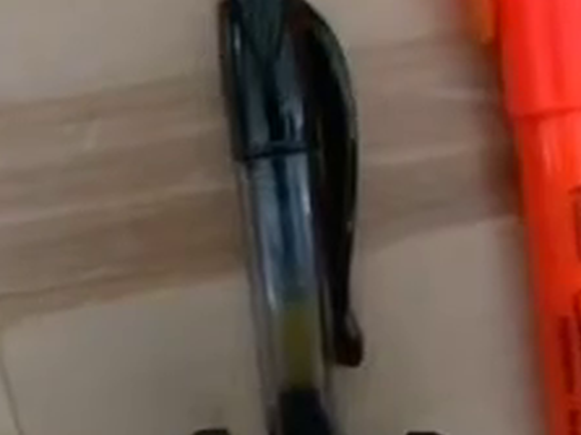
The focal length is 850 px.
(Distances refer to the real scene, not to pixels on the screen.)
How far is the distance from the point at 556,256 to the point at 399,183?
0.059ft

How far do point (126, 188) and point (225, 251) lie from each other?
12mm

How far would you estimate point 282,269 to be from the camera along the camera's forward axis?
84 millimetres

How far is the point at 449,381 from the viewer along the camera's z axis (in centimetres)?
9.2

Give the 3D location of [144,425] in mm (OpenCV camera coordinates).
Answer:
(-16, 22, 88)

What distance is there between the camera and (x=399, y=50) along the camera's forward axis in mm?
89

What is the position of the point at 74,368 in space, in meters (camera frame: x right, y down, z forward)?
(-0.023, 0.016, 0.086)

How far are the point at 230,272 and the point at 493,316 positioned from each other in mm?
29

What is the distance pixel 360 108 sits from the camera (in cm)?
8.9

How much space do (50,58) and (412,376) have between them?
5.0cm

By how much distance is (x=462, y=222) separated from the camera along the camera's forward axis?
9.1 centimetres

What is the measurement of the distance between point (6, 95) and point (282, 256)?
3.2cm

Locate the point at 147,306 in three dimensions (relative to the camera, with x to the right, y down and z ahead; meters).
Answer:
(-0.015, 0.009, 0.087)

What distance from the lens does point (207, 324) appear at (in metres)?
0.09

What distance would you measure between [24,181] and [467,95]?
0.152ft

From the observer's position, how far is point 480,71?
9.0cm

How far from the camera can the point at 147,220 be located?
0.283 feet

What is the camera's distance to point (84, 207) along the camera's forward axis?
0.09 metres
